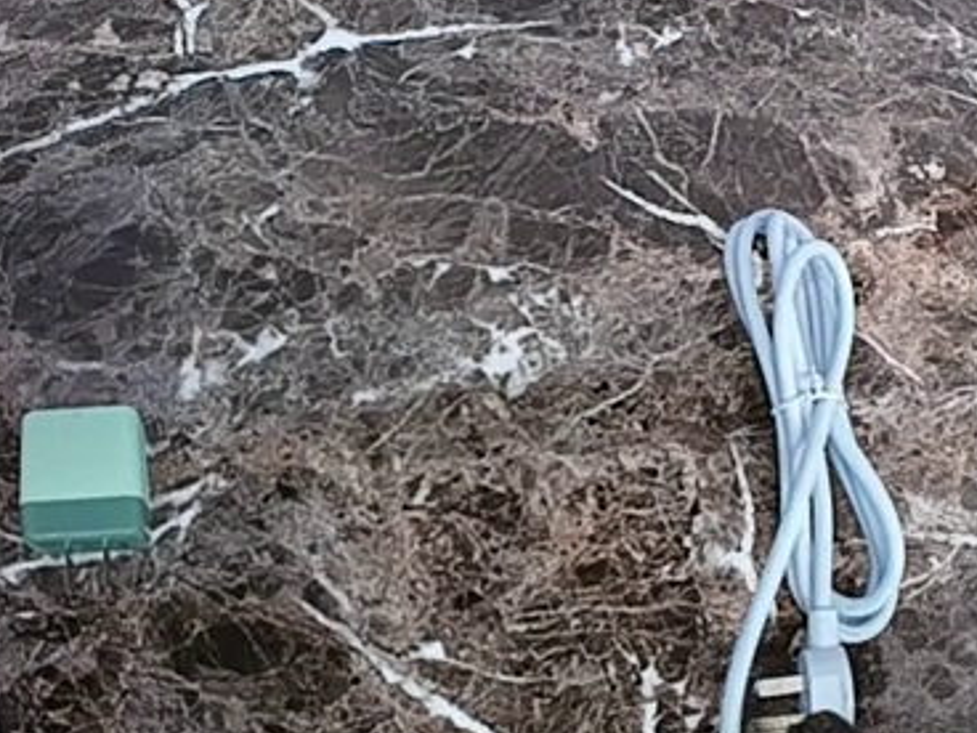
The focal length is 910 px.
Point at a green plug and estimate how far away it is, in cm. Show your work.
Pixel: (83, 452)
Endpoints: (86, 407), (86, 551)
Size in pixels = 551 - 407 = 144 px
Real size ~ 4.7 cm
Distance from the camera = focal length * real size / size in pixels = 910 * 4.7 / 144 = 29.7 cm
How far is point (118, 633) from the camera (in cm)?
28.3
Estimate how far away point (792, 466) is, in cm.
31.0
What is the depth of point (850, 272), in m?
0.377
